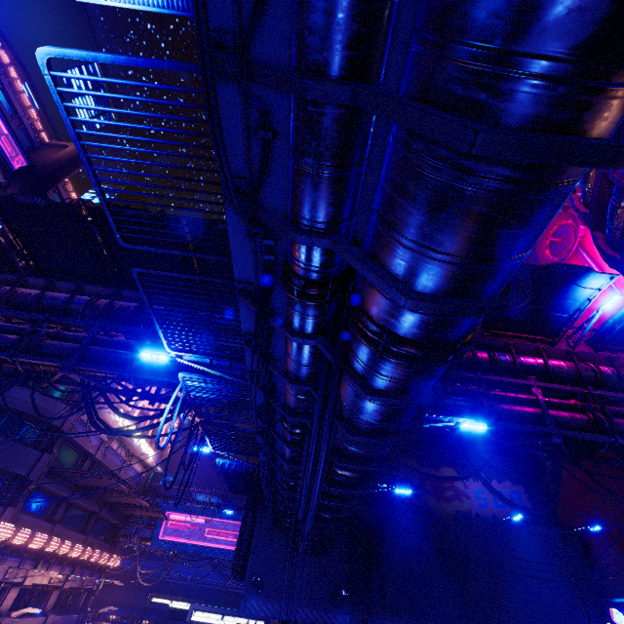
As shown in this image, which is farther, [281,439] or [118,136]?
[281,439]

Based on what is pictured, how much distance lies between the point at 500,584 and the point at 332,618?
989 cm

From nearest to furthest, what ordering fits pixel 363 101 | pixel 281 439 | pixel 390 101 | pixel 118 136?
pixel 390 101 < pixel 363 101 < pixel 118 136 < pixel 281 439

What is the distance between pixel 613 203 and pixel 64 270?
22.7 meters

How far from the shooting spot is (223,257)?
5.81m

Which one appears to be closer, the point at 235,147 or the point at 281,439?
the point at 235,147

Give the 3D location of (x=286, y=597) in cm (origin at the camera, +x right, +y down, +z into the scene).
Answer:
(-141, 1552, 1698)

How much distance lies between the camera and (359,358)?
4.63 metres

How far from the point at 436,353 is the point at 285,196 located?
3.01 metres

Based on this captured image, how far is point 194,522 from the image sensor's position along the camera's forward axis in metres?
35.2

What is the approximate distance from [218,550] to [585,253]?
1742 inches

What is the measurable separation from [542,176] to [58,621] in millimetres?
38020

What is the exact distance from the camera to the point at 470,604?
1834 centimetres

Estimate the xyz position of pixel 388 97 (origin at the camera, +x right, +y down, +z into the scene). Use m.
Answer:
(0.59, -1.65, 2.41)

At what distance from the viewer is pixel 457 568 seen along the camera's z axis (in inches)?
769

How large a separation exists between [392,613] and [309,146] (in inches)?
964

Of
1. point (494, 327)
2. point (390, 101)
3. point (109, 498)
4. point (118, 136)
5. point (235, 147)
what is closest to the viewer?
point (390, 101)

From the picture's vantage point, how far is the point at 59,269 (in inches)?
628

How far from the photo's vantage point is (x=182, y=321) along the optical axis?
15.2m

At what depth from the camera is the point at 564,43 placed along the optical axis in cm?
179

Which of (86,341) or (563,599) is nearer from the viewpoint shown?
(86,341)

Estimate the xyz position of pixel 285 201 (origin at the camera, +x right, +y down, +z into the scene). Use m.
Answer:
(-0.40, -1.64, 4.63)

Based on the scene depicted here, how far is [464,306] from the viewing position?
3094mm
